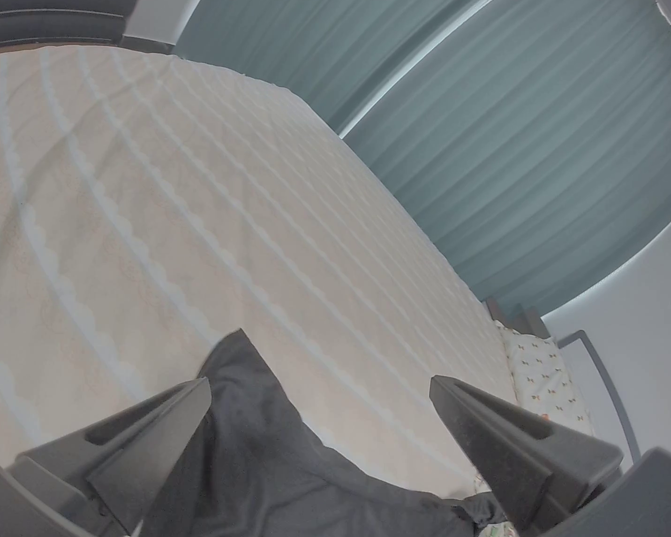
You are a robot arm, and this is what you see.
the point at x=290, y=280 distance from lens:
12.2 in.
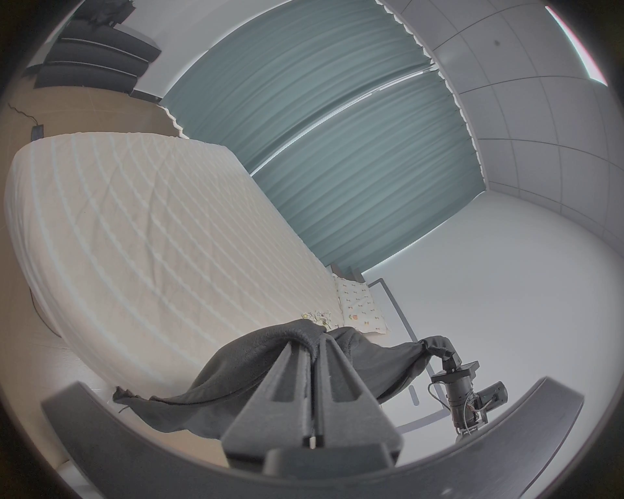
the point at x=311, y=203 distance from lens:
71.1 in.
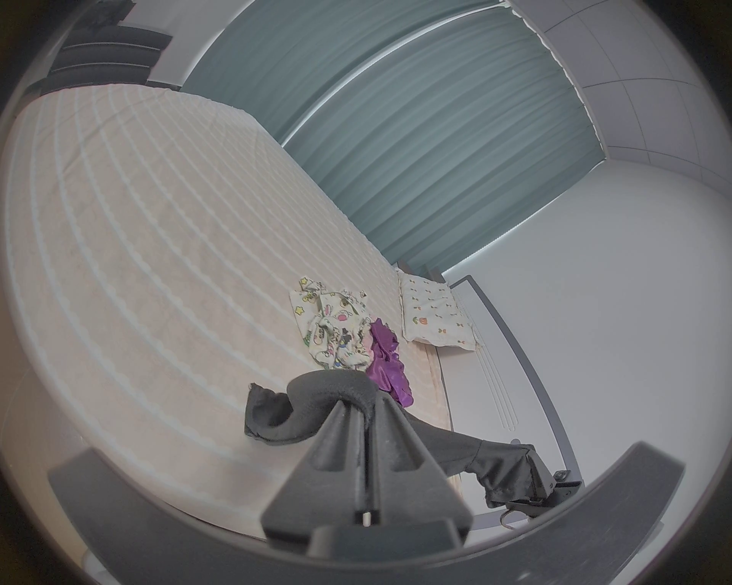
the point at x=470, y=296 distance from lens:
50.1 in.
